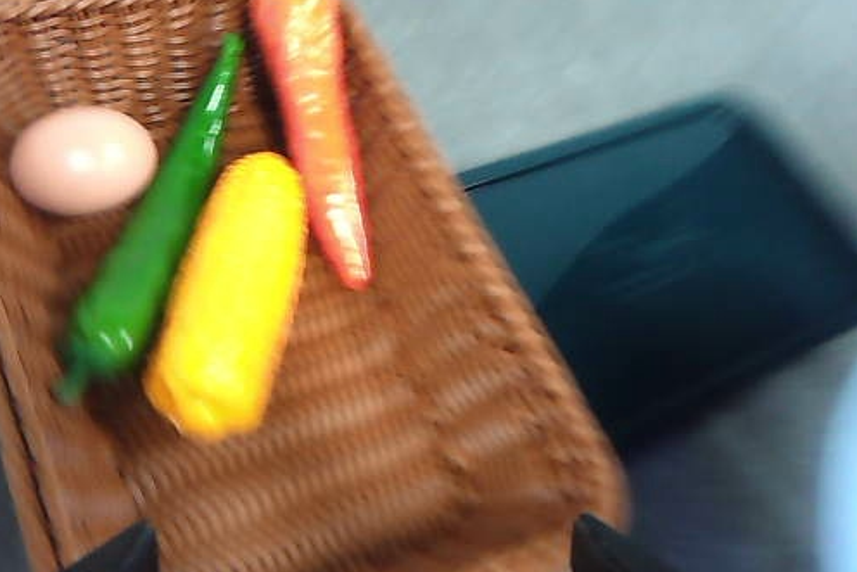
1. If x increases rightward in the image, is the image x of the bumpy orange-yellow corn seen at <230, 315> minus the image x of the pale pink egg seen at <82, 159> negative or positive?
positive
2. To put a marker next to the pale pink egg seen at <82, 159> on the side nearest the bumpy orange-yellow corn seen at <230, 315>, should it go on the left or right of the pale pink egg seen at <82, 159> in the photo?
right
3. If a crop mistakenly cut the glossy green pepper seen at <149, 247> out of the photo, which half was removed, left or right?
left
